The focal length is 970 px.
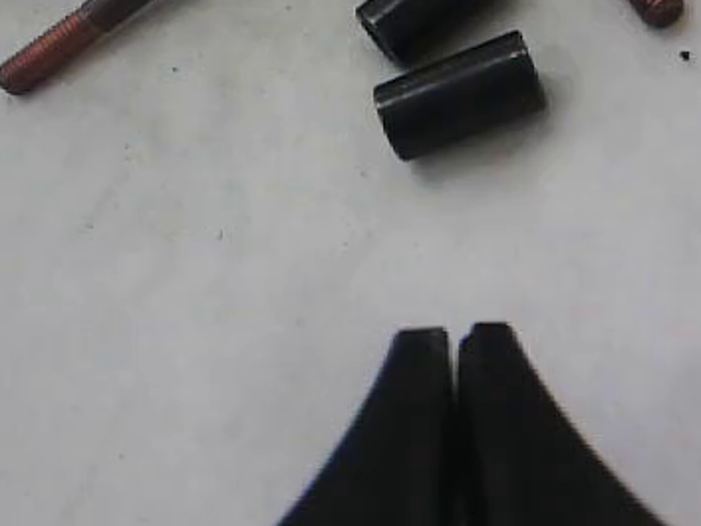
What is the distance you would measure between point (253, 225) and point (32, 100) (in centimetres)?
8.3

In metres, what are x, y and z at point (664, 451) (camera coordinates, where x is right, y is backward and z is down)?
(0.054, -0.170, 0.033)

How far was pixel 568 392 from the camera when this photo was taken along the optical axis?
18.1 centimetres

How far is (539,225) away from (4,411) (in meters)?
0.12

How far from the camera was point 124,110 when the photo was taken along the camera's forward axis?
0.25m

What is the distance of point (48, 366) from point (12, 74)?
3.23 inches

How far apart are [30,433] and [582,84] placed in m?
0.14

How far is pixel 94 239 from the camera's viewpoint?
0.24m

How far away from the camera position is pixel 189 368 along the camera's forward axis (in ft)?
0.70

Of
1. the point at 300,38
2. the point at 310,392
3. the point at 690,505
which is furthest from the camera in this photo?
the point at 300,38

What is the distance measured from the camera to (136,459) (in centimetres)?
21.0

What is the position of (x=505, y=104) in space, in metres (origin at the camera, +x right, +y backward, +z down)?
(0.031, -0.195, -0.032)

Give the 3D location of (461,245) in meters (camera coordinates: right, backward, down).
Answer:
(0.023, -0.201, -0.004)

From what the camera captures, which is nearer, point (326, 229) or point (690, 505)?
point (690, 505)

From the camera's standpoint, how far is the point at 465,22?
8.79 inches

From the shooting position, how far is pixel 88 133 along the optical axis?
25.3 centimetres

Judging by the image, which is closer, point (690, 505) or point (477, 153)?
point (690, 505)

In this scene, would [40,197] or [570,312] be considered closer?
[570,312]

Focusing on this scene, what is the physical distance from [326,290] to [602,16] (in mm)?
86

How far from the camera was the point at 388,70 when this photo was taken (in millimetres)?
227

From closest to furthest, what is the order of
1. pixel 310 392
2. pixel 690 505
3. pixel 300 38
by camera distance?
pixel 690 505, pixel 310 392, pixel 300 38

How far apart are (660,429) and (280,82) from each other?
0.398 feet

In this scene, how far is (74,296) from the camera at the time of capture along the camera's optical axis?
233mm
